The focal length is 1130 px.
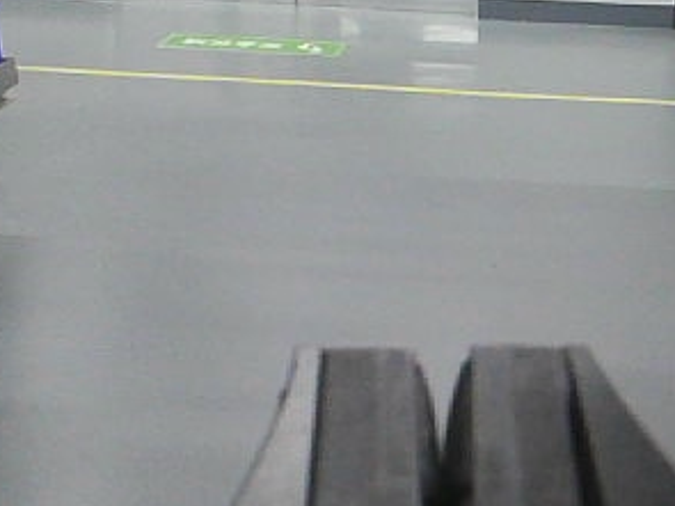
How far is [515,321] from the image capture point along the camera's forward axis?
2309 mm

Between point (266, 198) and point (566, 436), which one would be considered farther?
point (266, 198)

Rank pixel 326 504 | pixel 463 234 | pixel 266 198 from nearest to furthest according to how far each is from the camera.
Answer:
pixel 326 504 → pixel 463 234 → pixel 266 198

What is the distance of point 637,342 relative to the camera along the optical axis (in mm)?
2226

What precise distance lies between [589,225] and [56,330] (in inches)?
51.19

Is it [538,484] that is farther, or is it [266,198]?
[266,198]

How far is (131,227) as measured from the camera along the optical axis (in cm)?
276.4

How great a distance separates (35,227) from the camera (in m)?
2.775

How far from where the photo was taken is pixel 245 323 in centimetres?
230.0

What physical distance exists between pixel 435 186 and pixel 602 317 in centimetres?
83.9

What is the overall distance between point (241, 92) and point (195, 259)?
147.8cm

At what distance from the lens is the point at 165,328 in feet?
7.478

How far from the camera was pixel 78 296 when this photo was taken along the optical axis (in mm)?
2420

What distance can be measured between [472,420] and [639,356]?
7.099 feet

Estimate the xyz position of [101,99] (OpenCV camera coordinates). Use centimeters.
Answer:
(-78.7, -51.8, 383.4)

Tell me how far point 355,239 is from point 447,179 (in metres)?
0.509

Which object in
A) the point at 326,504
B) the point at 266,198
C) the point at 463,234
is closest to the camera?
the point at 326,504

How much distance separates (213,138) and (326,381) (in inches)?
133.07

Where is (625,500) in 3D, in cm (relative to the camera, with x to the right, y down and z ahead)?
(2.3, 1.9, 8.9)

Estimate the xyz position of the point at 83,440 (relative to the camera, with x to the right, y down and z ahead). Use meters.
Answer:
(-0.405, 0.298, 1.920)

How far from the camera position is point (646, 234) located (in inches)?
108.40

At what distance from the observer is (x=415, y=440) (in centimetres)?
9.8
